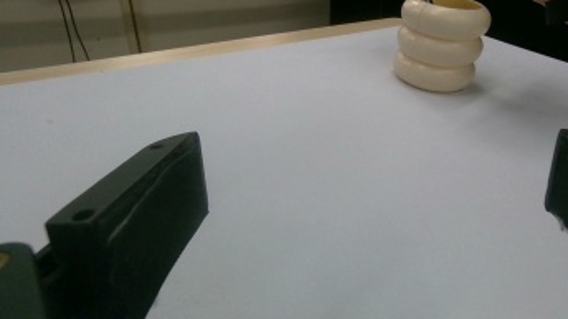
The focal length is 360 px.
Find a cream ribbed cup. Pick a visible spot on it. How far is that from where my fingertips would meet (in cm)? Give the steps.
Where the fingertips would meet: pixel (372, 141), depth ≈ 11.2 cm
Cream ribbed cup: pixel (443, 28), depth ≈ 38.5 cm
Ahead = object depth − fingertip depth = 38.5 − 11.2 = 27.3 cm
Right of the fingertips ≈ 10.2 cm
Down from the fingertips ≈ -10.5 cm
Total distance = √(ahead² + right² + down²) = √(27.3² + 10.2² + (-10.5)²) = 31.0 cm
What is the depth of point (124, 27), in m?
1.368
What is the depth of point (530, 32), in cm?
102.3
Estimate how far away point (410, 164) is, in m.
0.299
